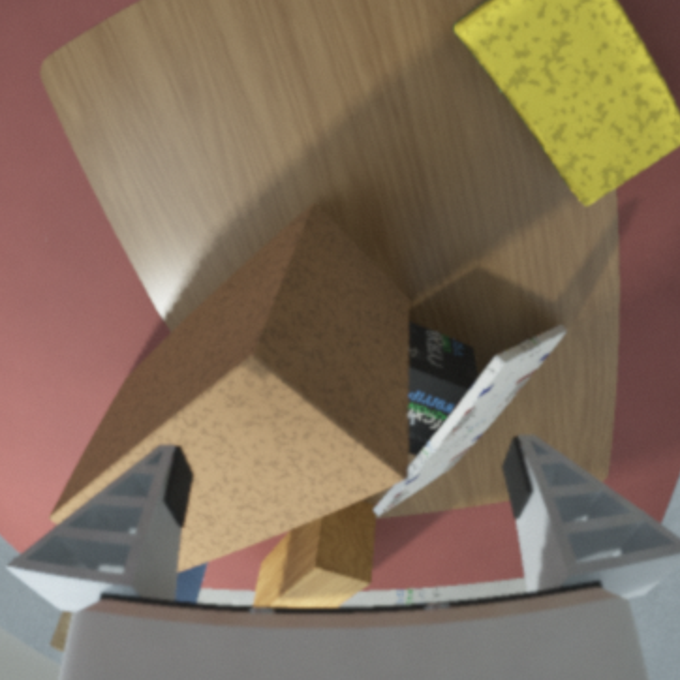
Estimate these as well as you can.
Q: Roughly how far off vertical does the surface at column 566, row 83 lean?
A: 90 degrees
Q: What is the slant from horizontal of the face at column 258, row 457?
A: 0 degrees
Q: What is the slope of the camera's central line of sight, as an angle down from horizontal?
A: 52 degrees
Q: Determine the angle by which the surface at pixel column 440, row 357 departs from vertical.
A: 0 degrees
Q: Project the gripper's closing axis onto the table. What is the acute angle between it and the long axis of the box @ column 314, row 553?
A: 62 degrees
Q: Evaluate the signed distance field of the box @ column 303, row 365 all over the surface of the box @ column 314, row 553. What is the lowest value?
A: 9.1 cm
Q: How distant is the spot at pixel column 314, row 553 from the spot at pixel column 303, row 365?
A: 21.4 cm
